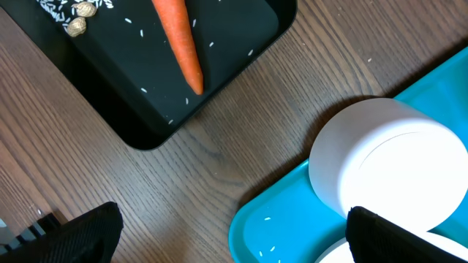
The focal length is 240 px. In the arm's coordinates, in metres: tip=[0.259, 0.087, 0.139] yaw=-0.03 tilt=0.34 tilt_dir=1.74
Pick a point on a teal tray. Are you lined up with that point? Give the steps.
Teal tray: pixel (285, 223)
Where the gripper would land: (244, 148)
Error right in the picture: about 0.044 m
Error up in the picture: about -0.077 m
Picture right, in the arm's axes = (cos(yaw), sin(yaw)) = (cos(-0.03), sin(-0.03)) = (1.000, -0.030)
Picture up, in the arm's axes = (-sin(yaw), cos(yaw)) = (0.030, 1.000)
Move = error right * picture right + error up * picture up = 0.044 * (1.000, -0.030) + (-0.077) * (0.030, 1.000) = (0.042, -0.078) m
Target = tip + move = (0.259, 0.087) + (0.042, -0.078) = (0.301, 0.009) m
Length of the move = sqrt(0.042^2 + (-0.078)^2) = 0.089 m
Lined up (within 0.02 m)? 0.089 >= 0.02, so no
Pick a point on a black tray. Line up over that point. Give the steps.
Black tray: pixel (114, 62)
Where the gripper would land: (244, 148)
Error right in the picture: about -0.132 m
Error up in the picture: about 0.084 m
Picture right, in the arm's axes = (cos(yaw), sin(yaw)) = (cos(-0.03), sin(-0.03)) = (1.000, -0.030)
Picture up, in the arm's axes = (-sin(yaw), cos(yaw)) = (0.030, 1.000)
Move = error right * picture right + error up * picture up = -0.132 * (1.000, -0.030) + 0.084 * (0.030, 1.000) = (-0.129, 0.088) m
Target = tip + move = (0.259, 0.087) + (-0.129, 0.088) = (0.130, 0.175) m
Length of the move = sqrt((-0.129)^2 + 0.088^2) = 0.156 m
Already lined up (within 0.02 m)? 0.156 >= 0.02, so no
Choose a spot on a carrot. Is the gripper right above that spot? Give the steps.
Carrot: pixel (183, 47)
Where the gripper would land: (244, 148)
Error right in the picture: about -0.055 m
Error up in the picture: about 0.093 m
Picture right, in the arm's axes = (cos(yaw), sin(yaw)) = (cos(-0.03), sin(-0.03)) = (1.000, -0.030)
Picture up, in the arm's axes = (-sin(yaw), cos(yaw)) = (0.030, 1.000)
Move = error right * picture right + error up * picture up = -0.055 * (1.000, -0.030) + 0.093 * (0.030, 1.000) = (-0.052, 0.095) m
Target = tip + move = (0.259, 0.087) + (-0.052, 0.095) = (0.207, 0.182) m
Length of the move = sqrt((-0.052)^2 + 0.095^2) = 0.108 m
Lined up (within 0.02 m)? 0.108 >= 0.02, so no
